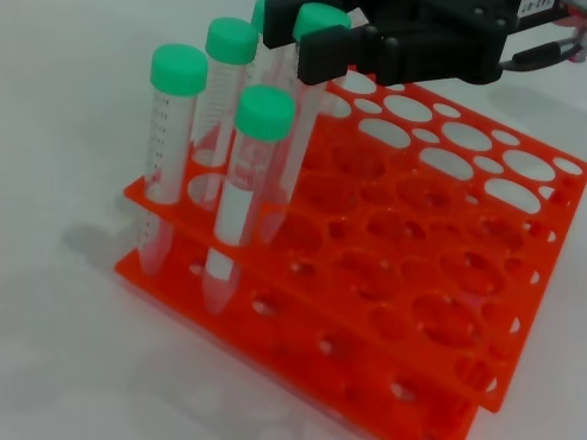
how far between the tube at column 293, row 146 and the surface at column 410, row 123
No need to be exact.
128 millimetres
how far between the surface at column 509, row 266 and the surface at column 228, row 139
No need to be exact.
145 millimetres
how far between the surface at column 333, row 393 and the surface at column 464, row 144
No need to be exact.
214 millimetres
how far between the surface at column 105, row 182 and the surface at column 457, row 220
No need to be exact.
181 millimetres
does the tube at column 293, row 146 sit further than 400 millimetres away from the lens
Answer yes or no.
no
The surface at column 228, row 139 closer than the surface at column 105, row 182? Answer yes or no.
yes
